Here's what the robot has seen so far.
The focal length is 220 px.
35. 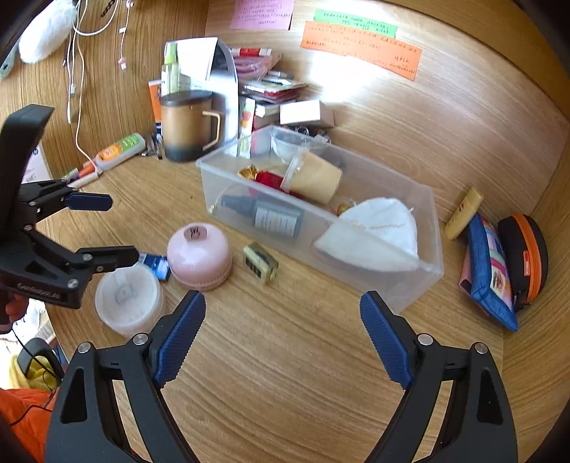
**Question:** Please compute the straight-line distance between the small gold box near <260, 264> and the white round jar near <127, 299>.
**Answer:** 12.2 centimetres.

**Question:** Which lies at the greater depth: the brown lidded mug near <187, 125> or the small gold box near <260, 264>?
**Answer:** The brown lidded mug.

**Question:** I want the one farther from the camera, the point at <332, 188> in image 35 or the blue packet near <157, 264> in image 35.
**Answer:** The point at <332, 188> in image 35.

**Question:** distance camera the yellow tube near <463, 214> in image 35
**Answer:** 26.7 centimetres.

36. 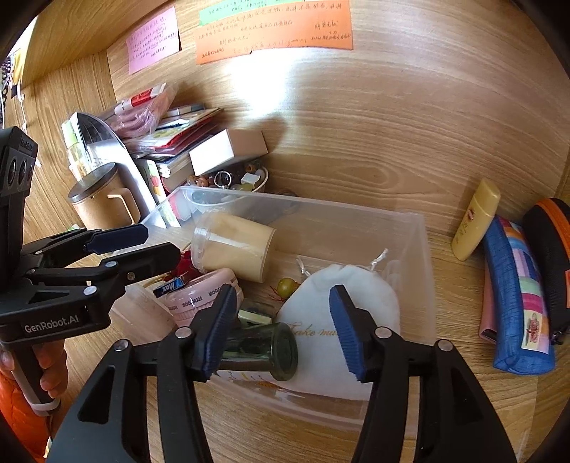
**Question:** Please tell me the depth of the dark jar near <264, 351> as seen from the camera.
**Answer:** 11.9 centimetres.

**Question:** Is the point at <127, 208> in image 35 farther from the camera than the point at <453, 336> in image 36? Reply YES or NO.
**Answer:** YES.

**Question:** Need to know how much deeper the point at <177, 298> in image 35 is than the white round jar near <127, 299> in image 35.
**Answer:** 4.1 centimetres.

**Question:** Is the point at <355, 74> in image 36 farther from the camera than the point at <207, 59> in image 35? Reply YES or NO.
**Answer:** NO.

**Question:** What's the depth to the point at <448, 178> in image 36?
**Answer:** 20.1 centimetres.

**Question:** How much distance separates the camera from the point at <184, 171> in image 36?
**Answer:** 25.9 centimetres.

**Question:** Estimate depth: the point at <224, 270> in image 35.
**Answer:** 18.9 centimetres.

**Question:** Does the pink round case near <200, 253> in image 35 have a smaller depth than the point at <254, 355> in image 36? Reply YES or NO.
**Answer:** NO.

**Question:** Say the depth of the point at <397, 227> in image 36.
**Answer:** 16.9 centimetres.

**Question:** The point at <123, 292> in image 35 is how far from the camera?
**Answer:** 14.4 centimetres.

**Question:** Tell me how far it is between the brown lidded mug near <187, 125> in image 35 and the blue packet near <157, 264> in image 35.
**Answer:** 22.4 centimetres.

